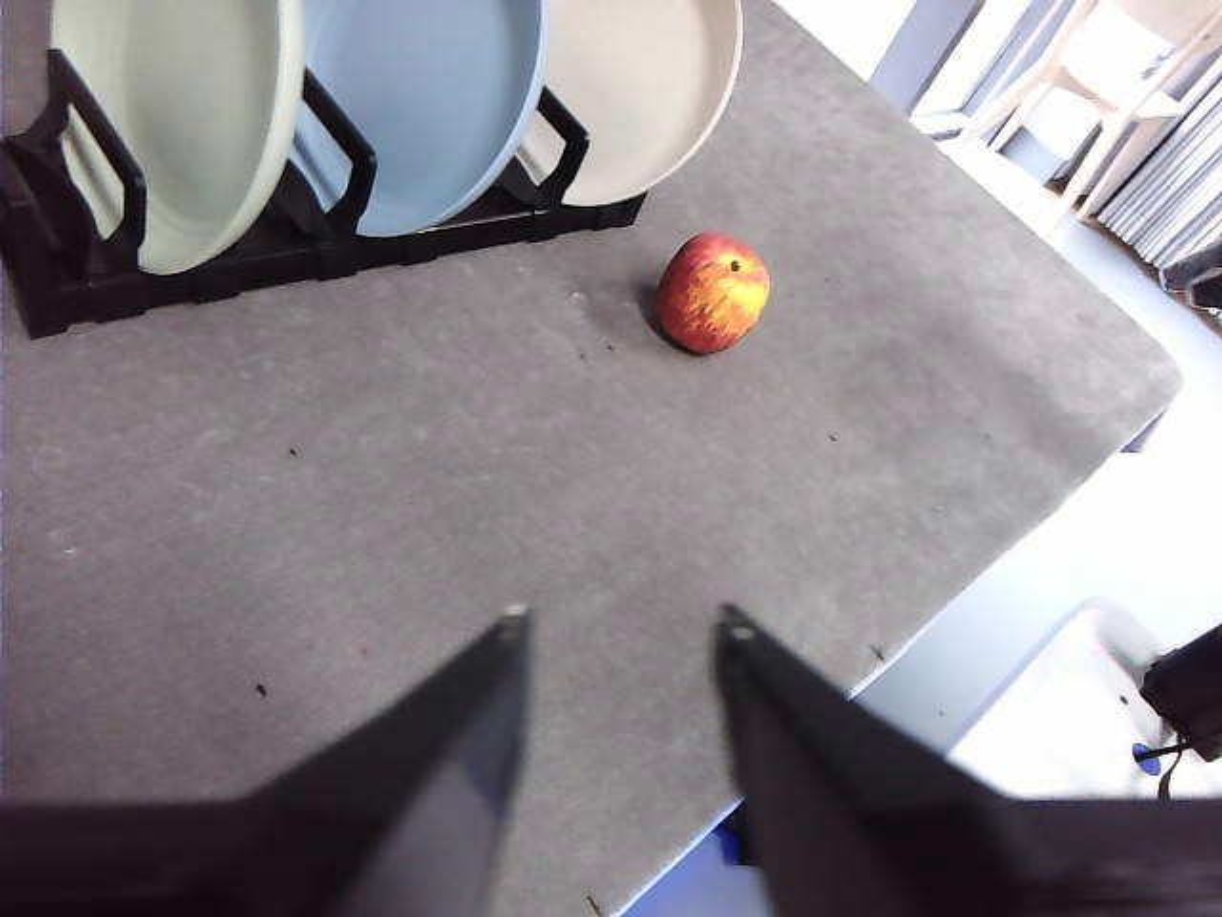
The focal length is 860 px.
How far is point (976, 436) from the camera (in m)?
0.653
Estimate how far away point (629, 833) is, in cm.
36.9
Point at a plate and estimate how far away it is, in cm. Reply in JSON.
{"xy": [197, 81], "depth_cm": 41.7}
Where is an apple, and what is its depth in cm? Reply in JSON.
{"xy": [715, 285], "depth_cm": 54.2}
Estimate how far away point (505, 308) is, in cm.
54.0
